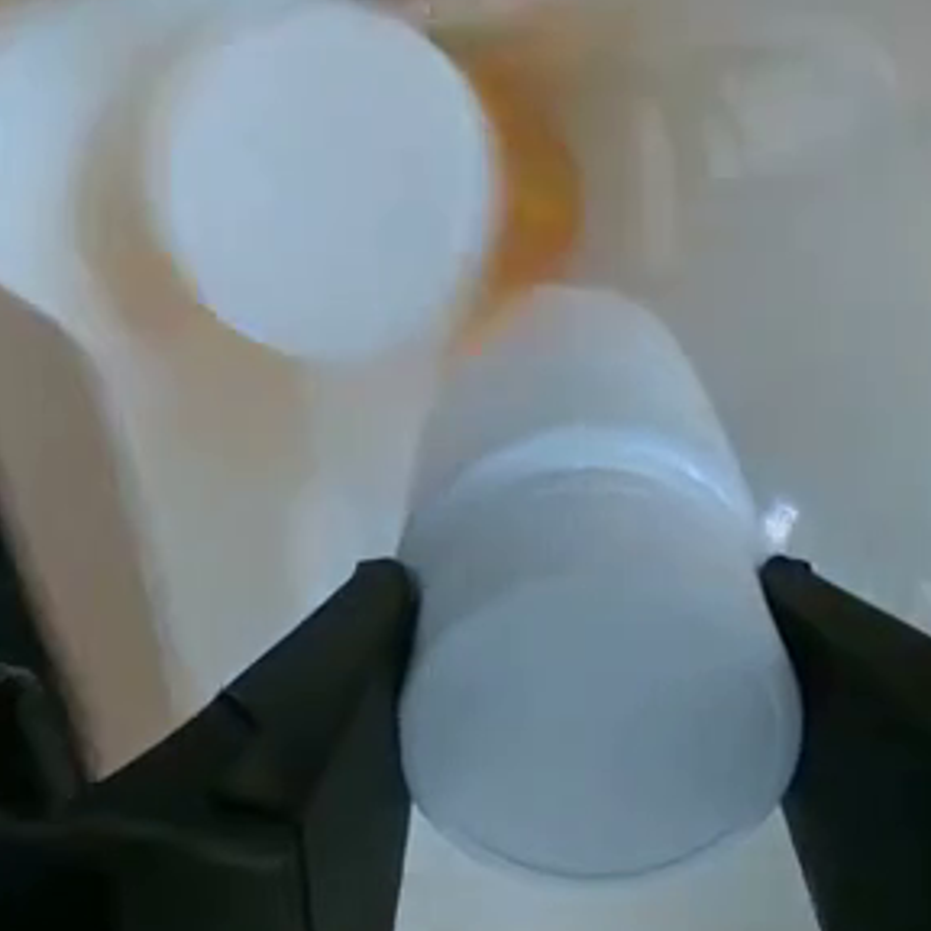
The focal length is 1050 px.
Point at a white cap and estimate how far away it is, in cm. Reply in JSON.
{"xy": [321, 147], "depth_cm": 13.3}
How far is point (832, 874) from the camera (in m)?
0.085
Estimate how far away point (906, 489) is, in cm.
18.8
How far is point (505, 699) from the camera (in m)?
0.089
